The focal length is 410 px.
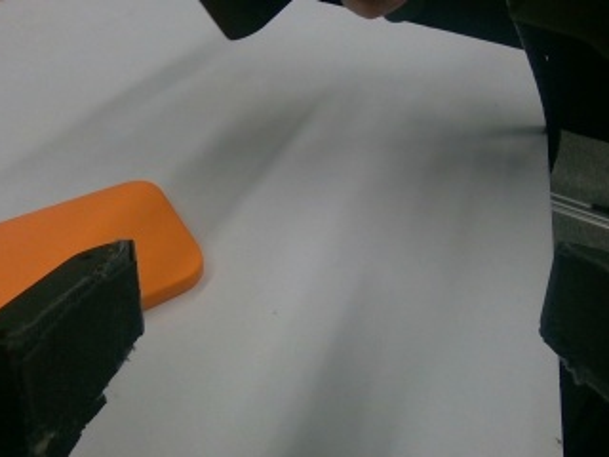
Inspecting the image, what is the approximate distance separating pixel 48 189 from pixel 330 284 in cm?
16.5

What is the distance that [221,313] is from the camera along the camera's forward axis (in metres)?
0.191

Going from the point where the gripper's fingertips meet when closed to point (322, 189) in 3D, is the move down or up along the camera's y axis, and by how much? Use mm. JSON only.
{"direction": "up", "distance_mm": 32}

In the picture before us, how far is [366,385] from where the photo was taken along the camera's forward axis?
176 mm

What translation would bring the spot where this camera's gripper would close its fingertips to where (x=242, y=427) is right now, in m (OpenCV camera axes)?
(-0.034, 0.069, 0.045)

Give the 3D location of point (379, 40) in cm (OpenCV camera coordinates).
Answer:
(7.5, -18.8, 41.3)

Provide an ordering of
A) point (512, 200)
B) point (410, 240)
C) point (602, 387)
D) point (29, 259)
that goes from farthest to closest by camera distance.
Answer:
point (512, 200) → point (410, 240) → point (29, 259) → point (602, 387)

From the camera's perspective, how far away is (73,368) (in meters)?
0.066

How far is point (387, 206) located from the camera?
0.830ft

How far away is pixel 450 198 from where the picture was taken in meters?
0.264

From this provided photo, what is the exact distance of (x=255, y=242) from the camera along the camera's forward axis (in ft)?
0.728

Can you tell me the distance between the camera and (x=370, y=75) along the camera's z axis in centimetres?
36.3

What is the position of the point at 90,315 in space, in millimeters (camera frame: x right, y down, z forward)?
(-37, 15, 70)

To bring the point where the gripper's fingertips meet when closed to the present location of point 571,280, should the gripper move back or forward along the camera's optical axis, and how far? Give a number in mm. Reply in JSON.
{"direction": "back", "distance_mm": 34}

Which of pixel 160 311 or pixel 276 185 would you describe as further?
pixel 276 185

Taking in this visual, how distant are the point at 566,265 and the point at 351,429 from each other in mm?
115

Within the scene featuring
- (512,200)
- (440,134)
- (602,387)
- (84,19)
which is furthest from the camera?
(84,19)

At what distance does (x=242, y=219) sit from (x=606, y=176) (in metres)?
1.691

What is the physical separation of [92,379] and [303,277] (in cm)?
14.4

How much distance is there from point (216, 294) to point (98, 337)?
0.414 ft

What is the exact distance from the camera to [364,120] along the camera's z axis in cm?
31.4

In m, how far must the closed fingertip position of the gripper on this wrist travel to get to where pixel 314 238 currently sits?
0.115

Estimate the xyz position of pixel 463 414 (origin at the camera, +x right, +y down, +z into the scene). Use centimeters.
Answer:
(6.7, 7.8, 17.2)

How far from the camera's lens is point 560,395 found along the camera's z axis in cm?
18.3

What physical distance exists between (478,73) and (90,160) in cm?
34.3

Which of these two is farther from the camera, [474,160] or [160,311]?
[474,160]

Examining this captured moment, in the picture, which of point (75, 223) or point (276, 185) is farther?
point (276, 185)
